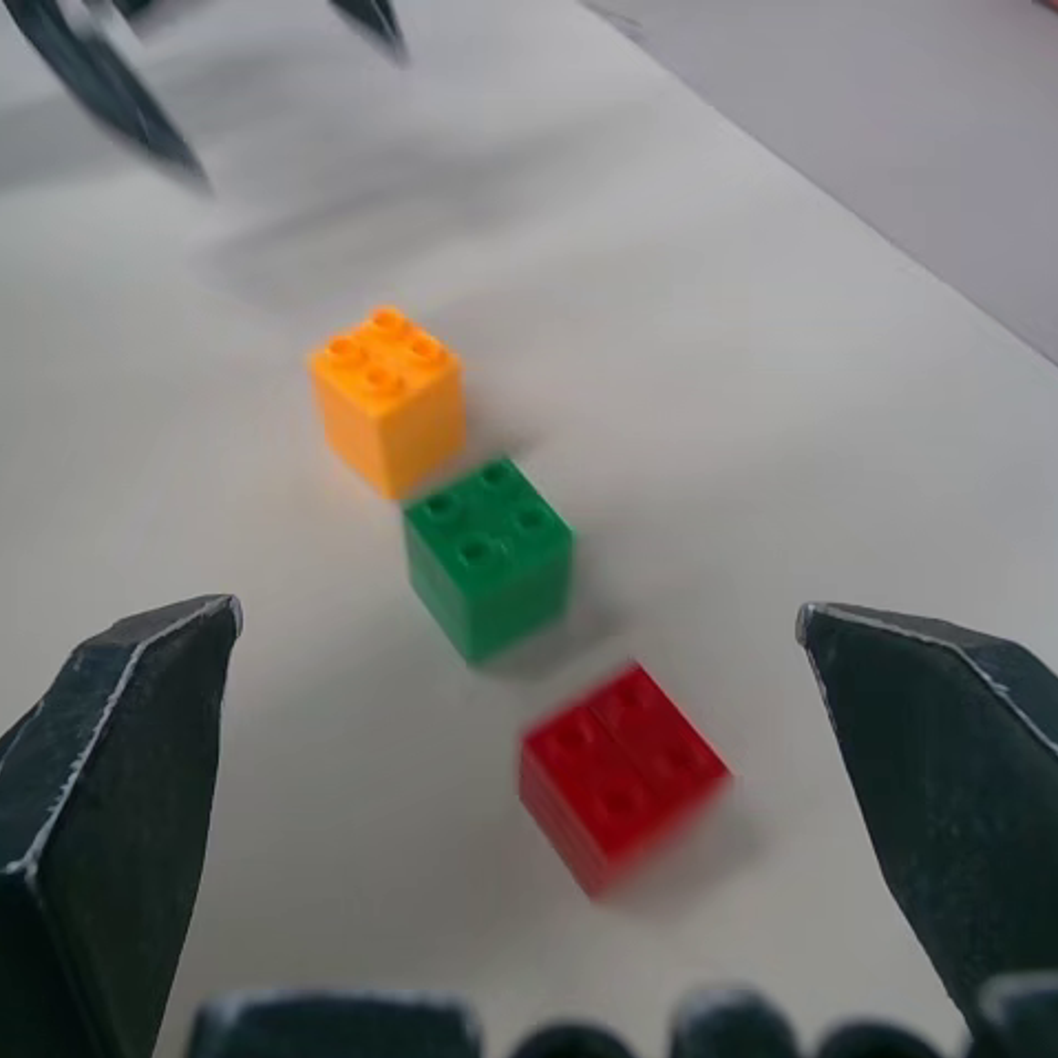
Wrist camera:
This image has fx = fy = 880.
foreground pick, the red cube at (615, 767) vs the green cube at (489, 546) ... The red cube
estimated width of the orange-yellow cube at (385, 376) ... 2 inches
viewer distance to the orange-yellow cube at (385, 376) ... 9 inches
